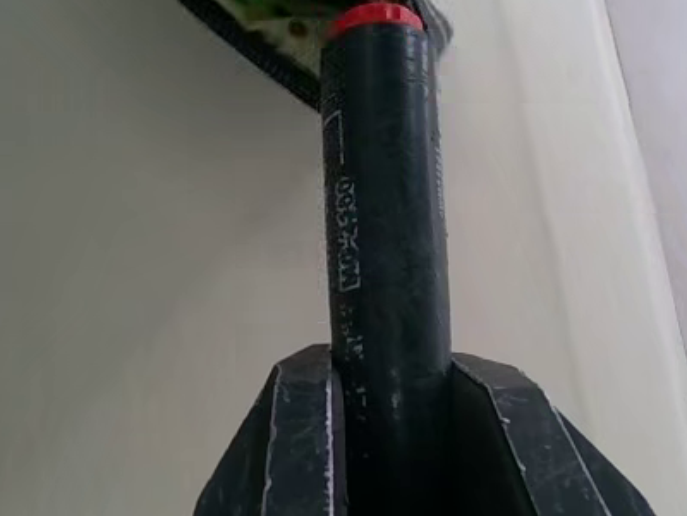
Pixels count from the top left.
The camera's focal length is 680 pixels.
What's the depth of the point at (406, 339) in this frame?
=> approximately 8.5 cm
Depth to the point at (375, 401), please.
=> approximately 8.2 cm
Would you say the point at (559, 281) sits under 40 cm away from the camera? True or false?
=> true
Work out which of the point at (395, 102) and the point at (567, 238) is closer to the camera.
=> the point at (395, 102)
Depth to the point at (435, 427), please.
=> approximately 8.2 cm
